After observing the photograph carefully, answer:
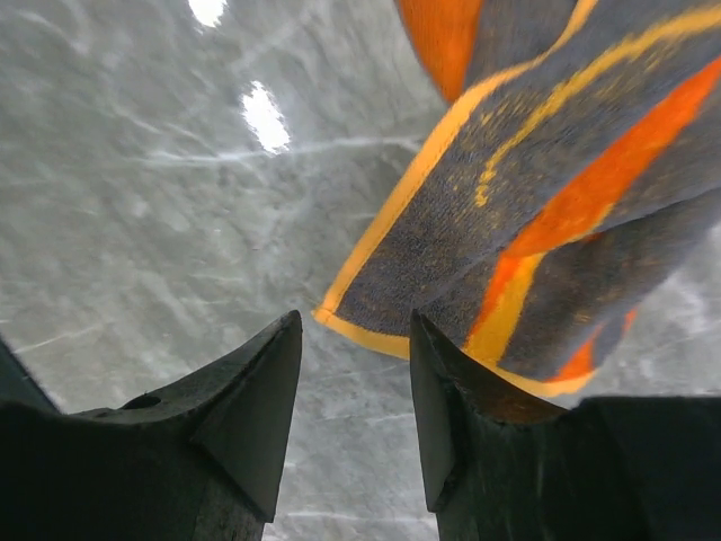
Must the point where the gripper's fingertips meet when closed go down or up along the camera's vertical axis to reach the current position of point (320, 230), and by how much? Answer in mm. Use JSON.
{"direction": "up", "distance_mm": 34}

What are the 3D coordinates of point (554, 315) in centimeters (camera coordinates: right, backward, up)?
(7.2, -17.3, -1.8)

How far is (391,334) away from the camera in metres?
0.196

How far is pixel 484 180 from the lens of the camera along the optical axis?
0.135 m

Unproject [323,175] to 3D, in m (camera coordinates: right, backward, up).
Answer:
(-0.019, -0.181, 0.038)

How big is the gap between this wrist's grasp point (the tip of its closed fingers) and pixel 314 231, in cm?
5.6

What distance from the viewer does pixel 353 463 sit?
233mm

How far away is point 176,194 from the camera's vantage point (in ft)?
0.614

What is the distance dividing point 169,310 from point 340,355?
0.083 m

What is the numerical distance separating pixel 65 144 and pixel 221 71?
7.5cm

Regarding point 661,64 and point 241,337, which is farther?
point 241,337

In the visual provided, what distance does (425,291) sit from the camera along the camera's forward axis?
17.8 cm

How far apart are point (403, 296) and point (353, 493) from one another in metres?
0.128

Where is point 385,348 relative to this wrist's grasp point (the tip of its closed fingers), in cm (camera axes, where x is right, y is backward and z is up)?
(1.3, -5.0, -1.8)

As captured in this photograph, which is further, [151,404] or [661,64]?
[661,64]

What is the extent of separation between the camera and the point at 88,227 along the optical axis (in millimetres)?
195

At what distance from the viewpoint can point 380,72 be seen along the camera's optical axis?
0.544ft

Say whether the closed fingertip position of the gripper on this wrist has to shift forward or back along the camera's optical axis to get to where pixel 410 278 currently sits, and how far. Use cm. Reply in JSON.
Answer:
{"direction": "forward", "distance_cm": 2.4}

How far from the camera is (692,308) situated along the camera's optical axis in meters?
0.192

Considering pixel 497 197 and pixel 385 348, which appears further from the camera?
pixel 385 348

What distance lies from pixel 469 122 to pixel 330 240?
0.084 metres

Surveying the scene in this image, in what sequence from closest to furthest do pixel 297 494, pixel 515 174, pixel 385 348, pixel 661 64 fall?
pixel 661 64 → pixel 515 174 → pixel 385 348 → pixel 297 494

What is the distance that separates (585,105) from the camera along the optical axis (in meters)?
0.114

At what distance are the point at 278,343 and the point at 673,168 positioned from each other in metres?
0.130

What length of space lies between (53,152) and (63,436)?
7.41 inches

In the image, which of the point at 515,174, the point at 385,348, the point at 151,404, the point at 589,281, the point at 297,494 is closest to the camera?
the point at 151,404

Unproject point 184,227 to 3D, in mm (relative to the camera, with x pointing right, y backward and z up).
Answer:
(-81, -192, 18)
